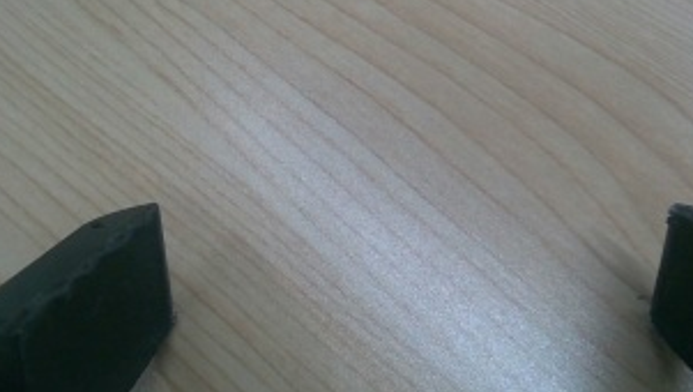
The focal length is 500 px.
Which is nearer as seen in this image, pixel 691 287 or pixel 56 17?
pixel 691 287

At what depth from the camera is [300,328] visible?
0.096 meters

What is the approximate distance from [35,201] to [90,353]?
59 mm

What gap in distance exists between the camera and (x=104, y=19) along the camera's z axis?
0.133m

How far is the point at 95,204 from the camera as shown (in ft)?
0.359

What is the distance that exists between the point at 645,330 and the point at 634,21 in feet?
0.267

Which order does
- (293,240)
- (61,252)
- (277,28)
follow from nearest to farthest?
(61,252)
(293,240)
(277,28)

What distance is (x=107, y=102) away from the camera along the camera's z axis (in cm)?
12.1

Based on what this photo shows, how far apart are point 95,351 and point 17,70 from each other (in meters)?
0.093

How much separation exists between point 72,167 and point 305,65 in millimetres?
58

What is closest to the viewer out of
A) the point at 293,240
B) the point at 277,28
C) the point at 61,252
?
the point at 61,252

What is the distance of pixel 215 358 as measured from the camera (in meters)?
0.094

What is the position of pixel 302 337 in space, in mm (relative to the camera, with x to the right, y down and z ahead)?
(-8, 27, 95)

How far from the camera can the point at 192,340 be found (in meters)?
0.096

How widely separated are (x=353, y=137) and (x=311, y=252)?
0.029 m

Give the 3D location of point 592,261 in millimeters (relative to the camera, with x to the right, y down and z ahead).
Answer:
(50, 13, 99)

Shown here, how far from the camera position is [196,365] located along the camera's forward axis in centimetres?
9.4

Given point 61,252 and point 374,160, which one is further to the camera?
point 374,160

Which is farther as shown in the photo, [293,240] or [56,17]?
[56,17]

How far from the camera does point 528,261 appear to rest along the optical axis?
10.0 centimetres

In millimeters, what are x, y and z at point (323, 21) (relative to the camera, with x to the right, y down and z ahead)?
(-6, -45, 130)

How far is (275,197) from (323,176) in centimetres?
1.1

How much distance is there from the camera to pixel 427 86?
120mm
